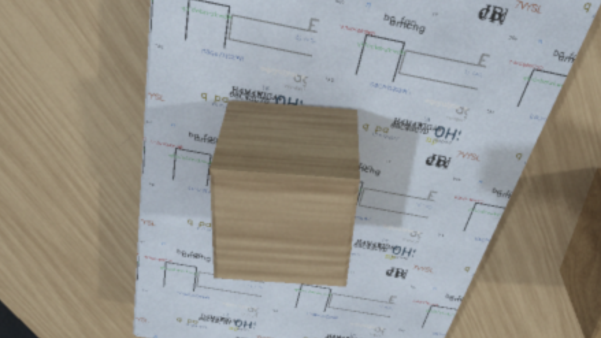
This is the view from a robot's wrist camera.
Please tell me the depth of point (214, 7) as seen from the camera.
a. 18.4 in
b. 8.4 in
b
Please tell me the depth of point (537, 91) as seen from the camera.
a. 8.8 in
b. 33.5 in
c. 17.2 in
a
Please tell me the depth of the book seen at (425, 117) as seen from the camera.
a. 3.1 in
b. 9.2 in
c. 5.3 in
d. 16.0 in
b
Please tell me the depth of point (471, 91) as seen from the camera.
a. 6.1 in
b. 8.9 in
b
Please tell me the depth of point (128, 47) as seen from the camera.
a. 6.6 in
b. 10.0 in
b
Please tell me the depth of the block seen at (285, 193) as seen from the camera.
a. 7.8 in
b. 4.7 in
a
